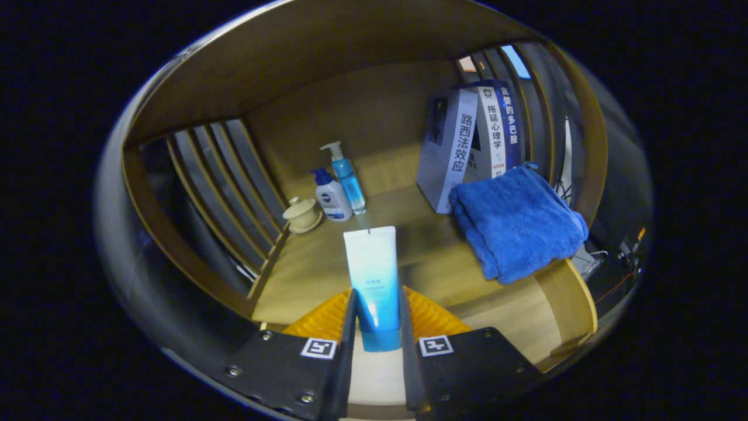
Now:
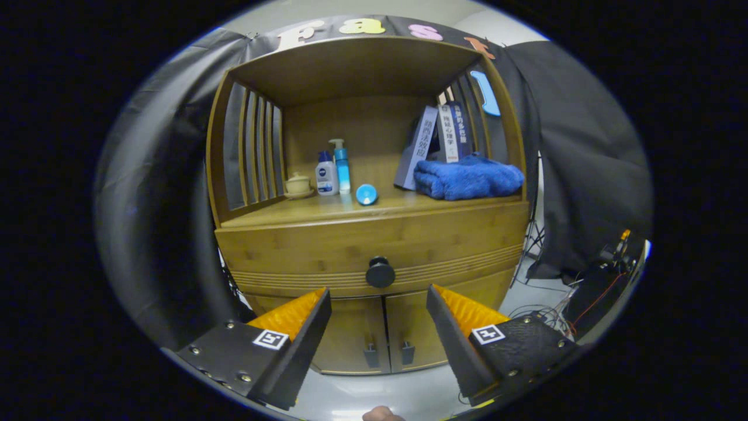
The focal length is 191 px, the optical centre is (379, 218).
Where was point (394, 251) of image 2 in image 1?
hidden
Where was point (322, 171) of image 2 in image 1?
[326, 196]
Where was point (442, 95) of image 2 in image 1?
[468, 59]
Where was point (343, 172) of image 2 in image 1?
[351, 185]
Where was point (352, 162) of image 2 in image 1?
[359, 165]
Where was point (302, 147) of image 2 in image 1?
[287, 158]
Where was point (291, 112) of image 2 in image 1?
[257, 116]
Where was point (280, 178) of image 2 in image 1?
[277, 206]
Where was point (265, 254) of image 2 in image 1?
hidden
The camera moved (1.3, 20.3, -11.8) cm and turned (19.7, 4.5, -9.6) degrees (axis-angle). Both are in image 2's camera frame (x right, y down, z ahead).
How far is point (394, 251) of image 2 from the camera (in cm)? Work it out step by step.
Same point in image 1: hidden, so can't triangulate
Depth ≈ 26.0 cm
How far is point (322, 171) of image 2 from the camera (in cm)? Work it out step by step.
Same point in image 1: (326, 196)
Lens distortion: too large to triangulate
Depth ≈ 48.7 cm
